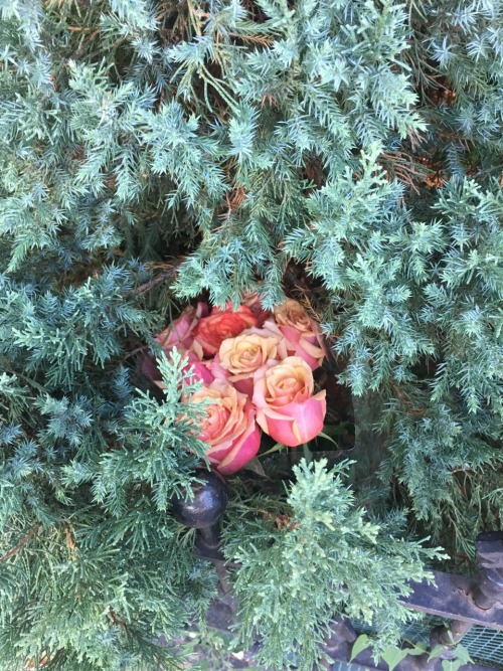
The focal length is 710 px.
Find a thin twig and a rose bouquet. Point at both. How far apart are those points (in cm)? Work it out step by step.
Thin twig: at (153, 283), depth: about 66.4 cm
Rose bouquet: at (248, 375), depth: about 64.4 cm
Difference in the image plane: about 12.3 cm
Depth difference = 66.4 - 64.4 = 2.0 cm
Total distance = sqrt(difference in the image plane^2 + depth difference^2) = sqrt(12.3^2 + 2.0^2) = 12.5 cm
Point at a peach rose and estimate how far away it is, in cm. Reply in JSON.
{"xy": [228, 427], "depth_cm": 61.4}
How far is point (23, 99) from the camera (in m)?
0.540
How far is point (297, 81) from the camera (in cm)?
52.9
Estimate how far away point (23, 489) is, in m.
0.590
